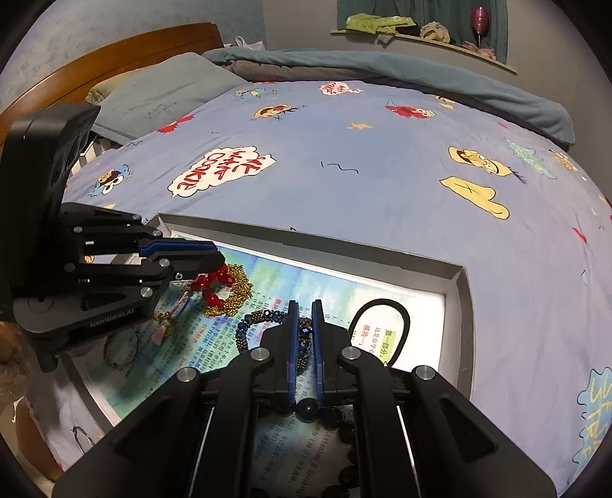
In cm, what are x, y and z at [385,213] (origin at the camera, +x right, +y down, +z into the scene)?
(8.2, -3.7, 22.2)

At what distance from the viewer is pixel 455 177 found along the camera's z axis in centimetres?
26.1

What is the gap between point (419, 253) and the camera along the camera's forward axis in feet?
0.61

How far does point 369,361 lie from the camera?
0.07 m

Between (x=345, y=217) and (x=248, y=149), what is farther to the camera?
(x=248, y=149)

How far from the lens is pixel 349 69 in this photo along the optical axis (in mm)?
739

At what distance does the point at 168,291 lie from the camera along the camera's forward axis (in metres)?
0.19

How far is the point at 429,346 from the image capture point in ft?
0.42

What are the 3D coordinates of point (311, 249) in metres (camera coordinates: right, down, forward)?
(0.006, -0.001, 0.172)

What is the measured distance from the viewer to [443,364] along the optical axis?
0.11 metres

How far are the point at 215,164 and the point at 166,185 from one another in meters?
0.09

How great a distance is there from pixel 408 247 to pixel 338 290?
0.255 feet

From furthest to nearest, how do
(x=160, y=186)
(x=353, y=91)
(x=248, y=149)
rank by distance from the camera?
(x=353, y=91) > (x=248, y=149) > (x=160, y=186)

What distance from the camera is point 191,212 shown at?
0.869ft

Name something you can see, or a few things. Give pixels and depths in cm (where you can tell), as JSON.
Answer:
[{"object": "thin ring", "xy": [119, 351]}, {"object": "pillow", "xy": [161, 100], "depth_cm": 60.4}, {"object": "dark bead bracelet", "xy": [310, 410]}, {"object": "red bead string", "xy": [207, 282]}, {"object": "black hair tie", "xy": [383, 330]}, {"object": "grey tray", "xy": [457, 291], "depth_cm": 12.7}]

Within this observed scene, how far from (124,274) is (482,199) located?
0.35 metres

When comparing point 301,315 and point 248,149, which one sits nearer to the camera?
point 301,315

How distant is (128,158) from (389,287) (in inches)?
24.69
